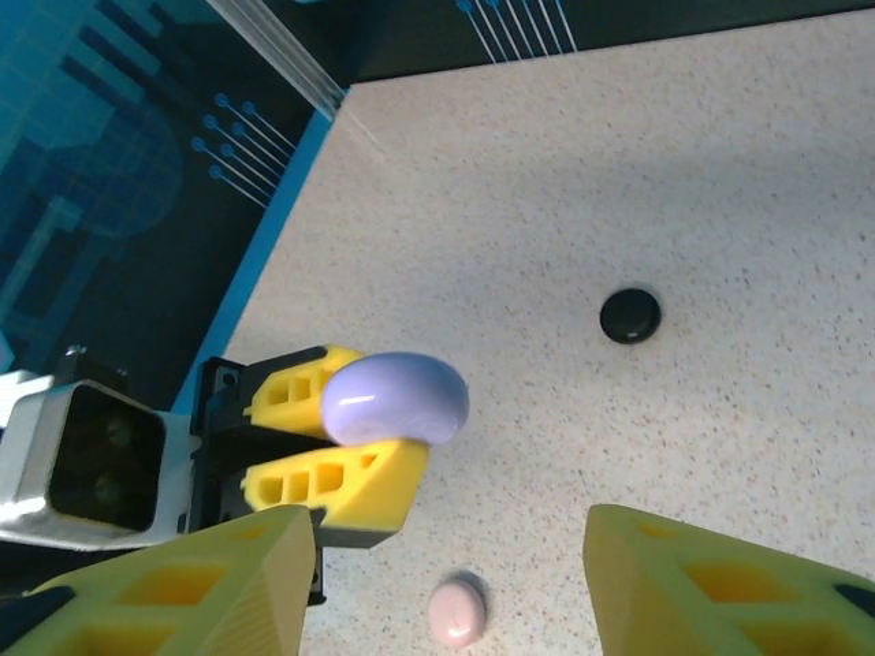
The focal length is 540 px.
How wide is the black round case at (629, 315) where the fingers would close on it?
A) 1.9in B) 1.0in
A
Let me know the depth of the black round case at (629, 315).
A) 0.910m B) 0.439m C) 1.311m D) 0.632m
B
